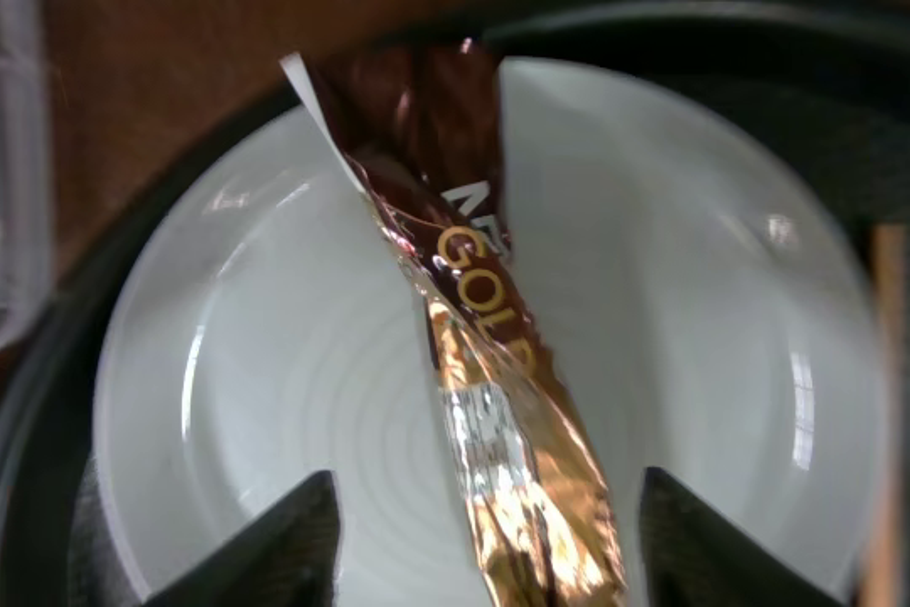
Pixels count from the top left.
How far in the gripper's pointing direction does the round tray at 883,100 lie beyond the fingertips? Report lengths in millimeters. about 66 millimeters
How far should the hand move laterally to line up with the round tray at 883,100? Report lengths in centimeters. right 9.3 centimeters
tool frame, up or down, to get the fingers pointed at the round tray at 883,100 up
